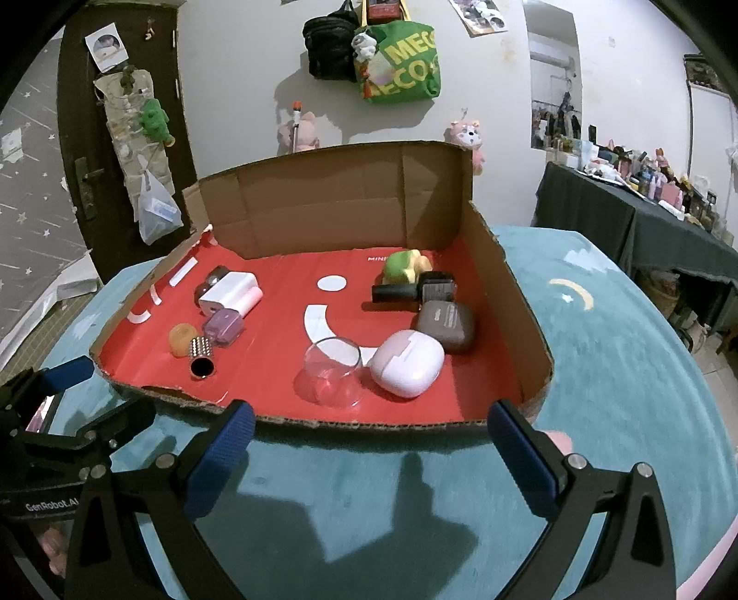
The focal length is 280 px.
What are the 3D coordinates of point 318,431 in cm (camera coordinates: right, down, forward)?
(-3.4, 7.5, 17.9)

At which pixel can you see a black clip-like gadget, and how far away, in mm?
[415, 288], 249 mm

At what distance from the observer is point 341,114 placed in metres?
1.023

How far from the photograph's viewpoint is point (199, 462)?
6.3 centimetres

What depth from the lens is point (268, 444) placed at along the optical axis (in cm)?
17.1

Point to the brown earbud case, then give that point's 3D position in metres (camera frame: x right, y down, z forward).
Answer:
[446, 325], at (0.060, 0.004, 0.218)

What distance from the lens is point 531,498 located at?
0.209 ft

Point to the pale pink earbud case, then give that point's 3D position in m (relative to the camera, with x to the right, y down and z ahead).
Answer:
(407, 363), at (0.025, 0.028, 0.185)

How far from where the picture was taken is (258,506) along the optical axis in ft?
0.451

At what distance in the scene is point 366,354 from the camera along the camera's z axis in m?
0.226

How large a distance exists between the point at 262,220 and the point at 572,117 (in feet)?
4.886

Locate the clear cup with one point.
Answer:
(333,372)

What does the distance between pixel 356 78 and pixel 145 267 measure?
1057 millimetres

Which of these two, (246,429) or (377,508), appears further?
(377,508)

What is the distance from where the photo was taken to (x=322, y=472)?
156 mm

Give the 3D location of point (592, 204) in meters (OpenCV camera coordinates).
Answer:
(0.818, -0.428, 0.736)

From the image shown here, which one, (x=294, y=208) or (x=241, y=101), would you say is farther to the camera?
(x=241, y=101)

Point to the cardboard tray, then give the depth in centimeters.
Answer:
(502, 296), 18.7 centimeters

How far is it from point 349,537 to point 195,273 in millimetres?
347

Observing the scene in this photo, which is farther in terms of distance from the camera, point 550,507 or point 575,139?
point 575,139

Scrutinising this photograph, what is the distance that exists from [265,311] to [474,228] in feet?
0.754

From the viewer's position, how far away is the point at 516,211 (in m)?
1.226
